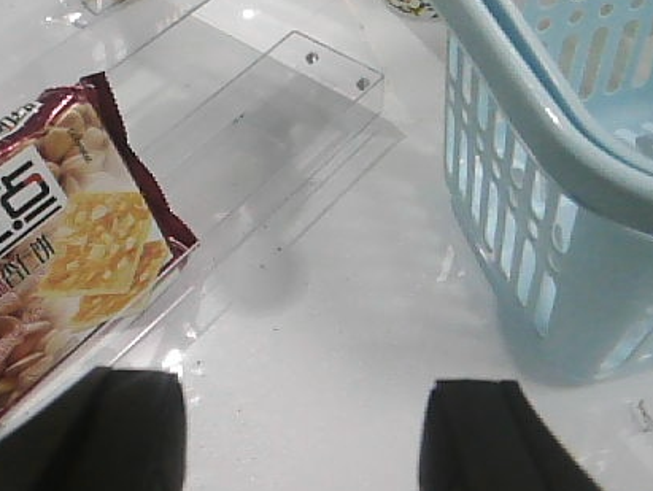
Kindly provide the distance between the spot at pixel 644,423 and the spot at pixel 488,460. Use cm. A rough figure will do. Number only.
=> 34
Say the depth of the spot at pixel 237,364. Use cm. A rough figure will do. Number only.
=> 42
The spot at pixel 124,386 — depth (cm)? A rough figure will do. Number only.
=> 11
For my depth test, please say which of the spot at pixel 644,423 and the spot at pixel 488,460 is the farther object.
=> spot at pixel 644,423
Which is nearer to the camera, would you say: the spot at pixel 642,321 or the spot at pixel 242,307?
=> spot at pixel 642,321
How far does the spot at pixel 124,386 sit from the spot at pixel 237,364 (cm)? A rough figure will do. Number only.
=> 31
Distance of the spot at pixel 62,288 from the lens (cm)? A rough figure will do. Number only.
=> 38
